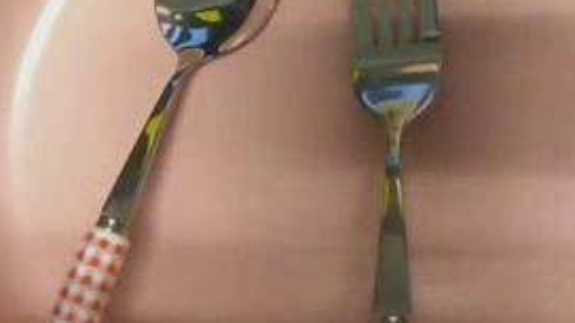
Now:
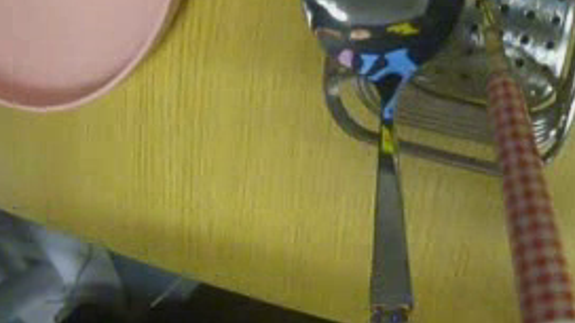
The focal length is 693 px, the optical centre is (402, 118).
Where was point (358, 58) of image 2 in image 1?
moved
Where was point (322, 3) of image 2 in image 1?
moved
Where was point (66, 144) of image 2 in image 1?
out of view
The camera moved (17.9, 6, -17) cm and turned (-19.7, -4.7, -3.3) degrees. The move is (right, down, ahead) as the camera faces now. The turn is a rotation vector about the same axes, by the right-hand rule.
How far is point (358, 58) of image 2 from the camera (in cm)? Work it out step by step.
In image 1: it moved, so can't triangulate
Depth by eye ≈ 14.8 cm
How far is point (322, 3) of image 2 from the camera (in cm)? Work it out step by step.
In image 1: it moved, so can't triangulate
Depth by eye ≈ 14.8 cm
